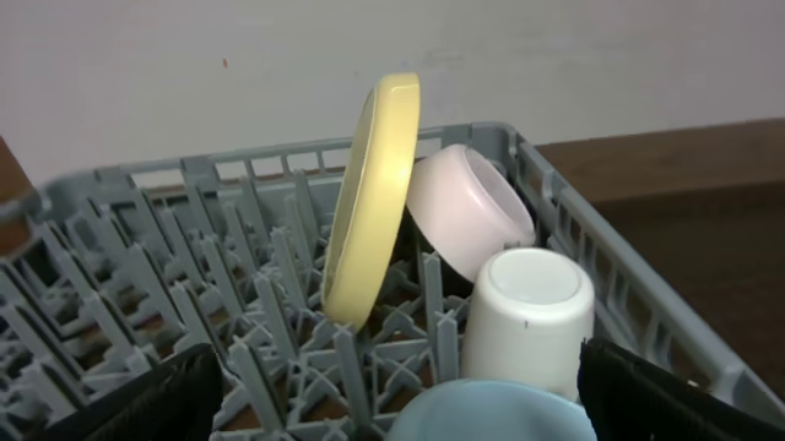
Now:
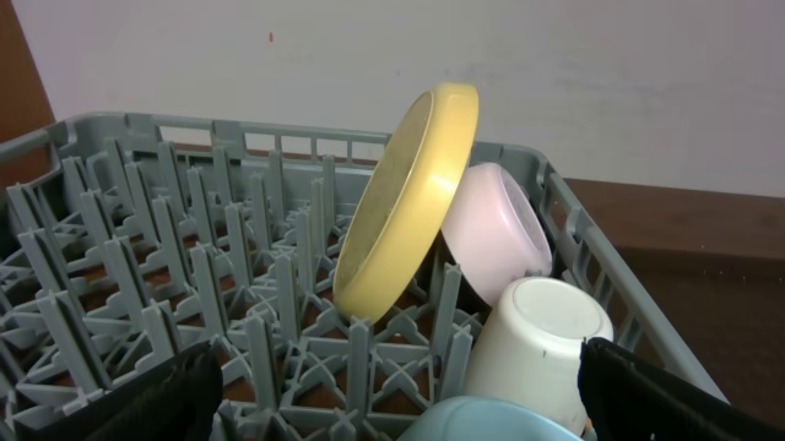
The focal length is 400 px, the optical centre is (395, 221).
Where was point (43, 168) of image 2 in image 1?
[20, 239]
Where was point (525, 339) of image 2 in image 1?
[506, 314]
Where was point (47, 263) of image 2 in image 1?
[34, 332]
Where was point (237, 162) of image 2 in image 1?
[213, 194]
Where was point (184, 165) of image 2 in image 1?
[161, 209]
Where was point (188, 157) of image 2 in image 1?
[164, 199]
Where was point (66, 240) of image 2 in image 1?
[58, 305]
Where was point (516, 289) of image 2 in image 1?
[492, 266]
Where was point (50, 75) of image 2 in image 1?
[19, 146]
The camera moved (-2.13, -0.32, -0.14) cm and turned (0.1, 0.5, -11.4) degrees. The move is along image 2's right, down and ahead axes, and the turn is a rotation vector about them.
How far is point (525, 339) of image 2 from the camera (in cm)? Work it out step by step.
Match in image 1: (506, 314)
Lens distortion: small
With the camera's turn undone = (506, 314) rotated by (-0.1, -0.5, 11.4) degrees = (482, 334)
Parallax in x = 482 - 525 = -43 px
Pixels from centre = 482 - 395 = 87 px
Depth = (focal length · move right - pixels from centre · move ahead) / parallax = (400 · (-2.13) - 87 · (-0.14)) / (-43) = (-852 - (-12.18)) / (-43) = -839.82 / (-43) = 19.5 cm
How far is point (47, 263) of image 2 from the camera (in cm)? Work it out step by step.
Match in image 1: (34, 332)
Lens distortion: small
With the camera's turn undone = (34, 332) rotated by (-0.1, -0.5, 11.4) degrees = (12, 259)
Parallax in x = 12 - 47 = -35 px
Pixels from centre = 12 - 395 = -383 px
Depth = (focal length · move right - pixels from centre · move ahead) / parallax = (400 · (-2.13) - (-383) · (-0.14)) / (-35) = (-852 - 53.62) / (-35) = -905.62 / (-35) = 25.9 cm
